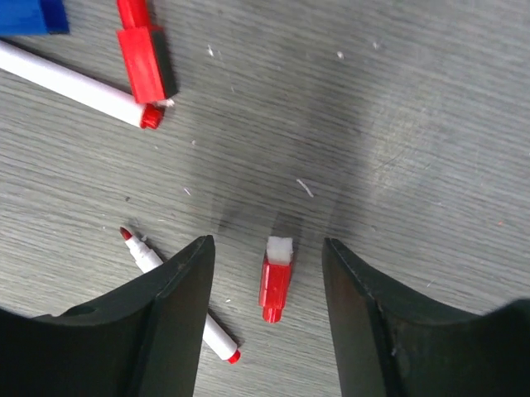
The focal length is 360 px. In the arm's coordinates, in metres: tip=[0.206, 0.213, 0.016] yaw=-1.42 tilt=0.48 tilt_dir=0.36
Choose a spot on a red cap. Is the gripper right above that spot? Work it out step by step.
Red cap: pixel (275, 281)
Spot straight below the gripper: (266, 244)
Error right in the image ≈ 0.004 m
Error up in the image ≈ -0.015 m
Image right, in the arm's axes = (cos(yaw), sin(yaw)) = (cos(-1.42), sin(-1.42)) = (0.150, -0.989)
Image up, in the arm's axes = (-sin(yaw), cos(yaw)) = (0.989, 0.150)
Move = error right * image right + error up * image up = 0.004 * (0.150, -0.989) + (-0.015) * (0.989, 0.150) = (-0.014, -0.006) m
Target = tip + move = (0.206, 0.213) + (-0.014, -0.006) = (0.192, 0.207) m
Distance to move = sqrt((-0.014)^2 + (-0.006)^2) = 0.015 m
Lined up (within 0.02 m)? 0.015 < 0.02, so yes
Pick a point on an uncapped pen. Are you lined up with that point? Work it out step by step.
Uncapped pen: pixel (143, 253)
Spot straight below the gripper: (266, 244)
Error right in the image ≈ -0.055 m
Error up in the image ≈ -0.007 m
Image right, in the arm's axes = (cos(yaw), sin(yaw)) = (cos(-1.42), sin(-1.42)) = (0.150, -0.989)
Image up, in the arm's axes = (-sin(yaw), cos(yaw)) = (0.989, 0.150)
Move = error right * image right + error up * image up = -0.055 * (0.150, -0.989) + (-0.007) * (0.989, 0.150) = (-0.015, 0.053) m
Target = tip + move = (0.206, 0.213) + (-0.015, 0.053) = (0.191, 0.266) m
Distance to move = sqrt((-0.015)^2 + 0.053^2) = 0.055 m
Lined up (within 0.02 m)? 0.055 >= 0.02, so no
